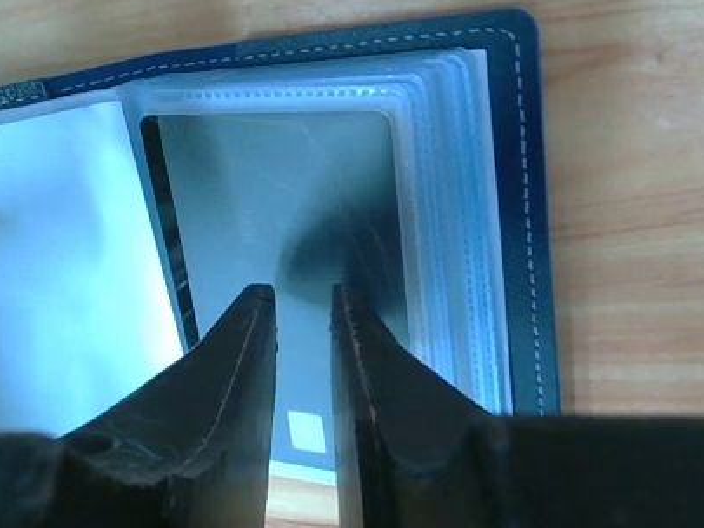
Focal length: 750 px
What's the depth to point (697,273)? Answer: 146 millimetres, roughly.
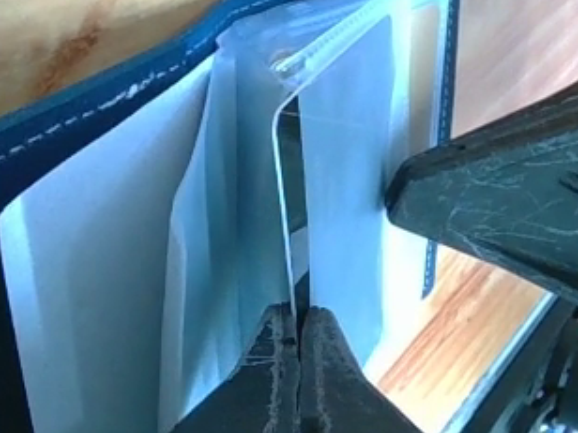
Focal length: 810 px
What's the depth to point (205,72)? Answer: 136 millimetres, roughly.
